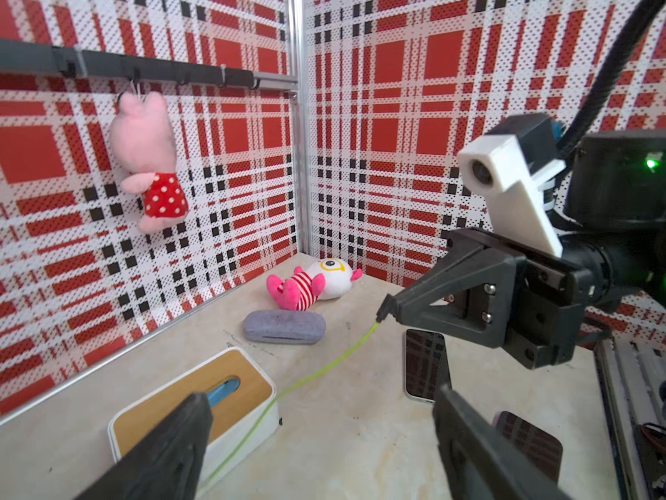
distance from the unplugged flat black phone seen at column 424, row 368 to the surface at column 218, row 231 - 53 cm
